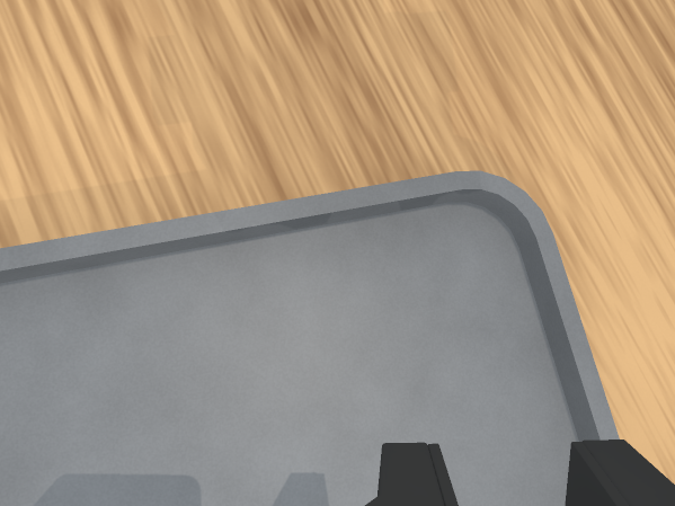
Prompt: What's the distance from my viewpoint to the point at [637, 253] in inches? Roughly is fine. Return JSON.
Response: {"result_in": 9}

Prompt: depth of the tray @ [285, 363]
[inches] Roughly is fine. Return JSON.
Response: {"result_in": 8}

Prompt: Between the point at [450, 166] and the point at [193, 234], which is further from where the shot was taken? Return JSON.
Response: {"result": "point at [450, 166]"}

Prompt: how far away is the point at [76, 427] from the camera in this shot
[inches] Roughly is fine. Return JSON.
Response: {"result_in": 7}

Prompt: What distance separates the point at [98, 117] from the camera in inches? Roughly is fine. Return JSON.
Response: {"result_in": 8}

Prompt: If I'm looking through this camera, how far away is the point at [124, 42] in inches? Roughly is fine. Return JSON.
Response: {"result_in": 8}

